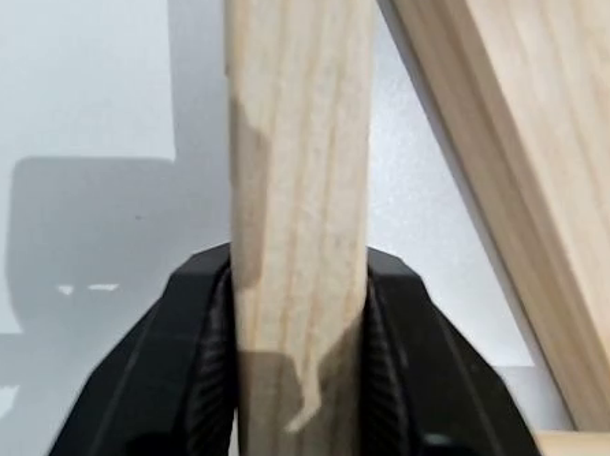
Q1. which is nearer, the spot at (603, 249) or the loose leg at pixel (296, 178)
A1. loose leg at pixel (296, 178)

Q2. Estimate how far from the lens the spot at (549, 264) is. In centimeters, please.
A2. 11.2

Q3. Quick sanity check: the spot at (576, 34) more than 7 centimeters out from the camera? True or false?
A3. true

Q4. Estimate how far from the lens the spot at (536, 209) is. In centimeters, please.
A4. 10.6

